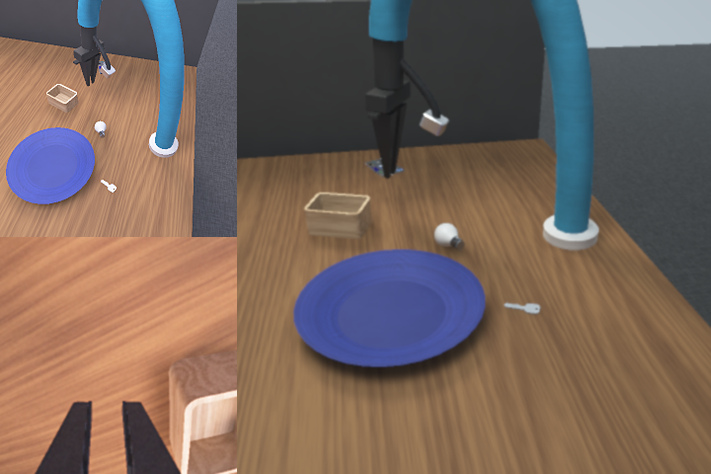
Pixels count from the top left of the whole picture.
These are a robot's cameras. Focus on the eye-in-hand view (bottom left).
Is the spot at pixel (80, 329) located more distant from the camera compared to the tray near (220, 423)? nope
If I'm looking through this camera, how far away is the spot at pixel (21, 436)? 219 mm
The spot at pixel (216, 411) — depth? 211 mm
